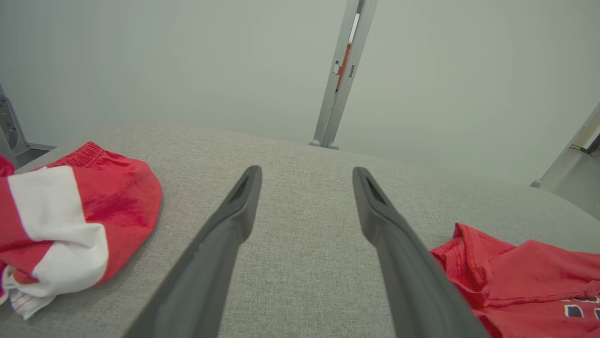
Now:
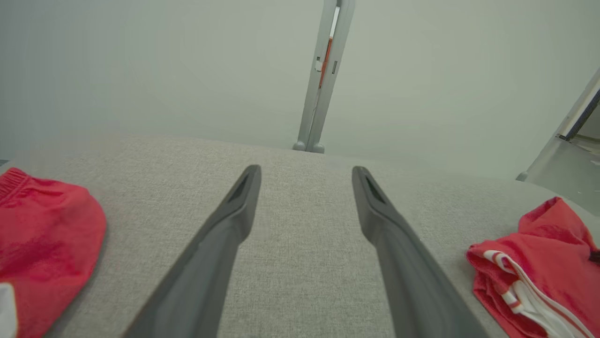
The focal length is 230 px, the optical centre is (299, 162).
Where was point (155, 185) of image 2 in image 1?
[196, 165]
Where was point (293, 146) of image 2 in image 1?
[310, 143]
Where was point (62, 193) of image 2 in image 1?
[129, 164]
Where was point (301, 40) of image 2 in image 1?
[322, 44]
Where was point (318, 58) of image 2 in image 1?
[336, 62]
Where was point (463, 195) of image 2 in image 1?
[469, 193]
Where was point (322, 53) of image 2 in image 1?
[341, 57]
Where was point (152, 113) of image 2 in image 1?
[181, 108]
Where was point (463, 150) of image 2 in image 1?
[476, 156]
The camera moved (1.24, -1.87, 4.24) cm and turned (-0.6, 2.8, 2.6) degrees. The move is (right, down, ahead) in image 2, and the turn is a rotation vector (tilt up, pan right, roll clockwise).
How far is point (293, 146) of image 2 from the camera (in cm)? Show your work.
Match in image 1: (310, 143)
Lens distortion: small
Corrected for the turn = (310, 143) rotated by (0.6, -2.8, -2.6) degrees = (298, 140)
Parallax in y = 140 - 146 = -6 px, too small to triangulate
Estimated depth ≈ 76.2 cm
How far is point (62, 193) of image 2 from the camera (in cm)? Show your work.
Match in image 1: (129, 164)
Lens distortion: too large to triangulate
Estimated depth ≈ 18.9 cm
